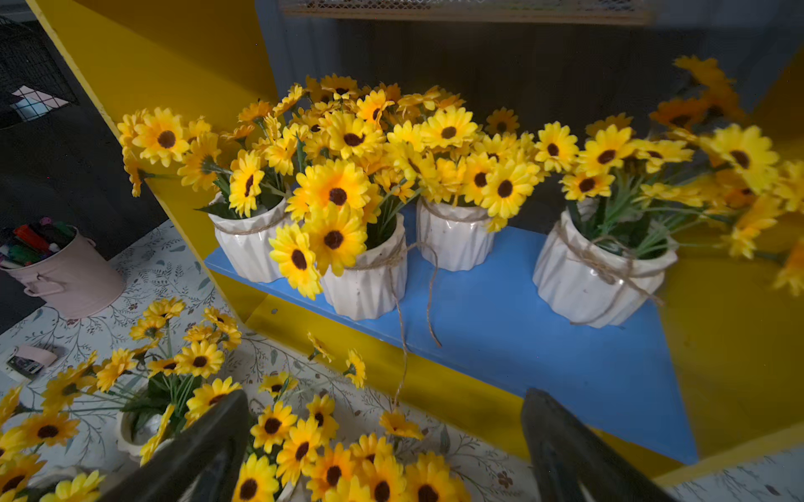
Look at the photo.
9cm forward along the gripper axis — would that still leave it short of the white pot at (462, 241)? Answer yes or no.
Yes

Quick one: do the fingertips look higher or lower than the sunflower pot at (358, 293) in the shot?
Lower

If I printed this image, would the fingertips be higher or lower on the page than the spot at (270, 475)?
Higher

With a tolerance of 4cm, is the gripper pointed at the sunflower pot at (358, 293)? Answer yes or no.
No

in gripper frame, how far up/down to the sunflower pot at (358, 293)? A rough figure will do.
Down: 6cm

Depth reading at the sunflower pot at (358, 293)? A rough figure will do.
About 26cm

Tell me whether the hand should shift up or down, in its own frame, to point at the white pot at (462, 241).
Down

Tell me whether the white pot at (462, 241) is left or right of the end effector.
Right

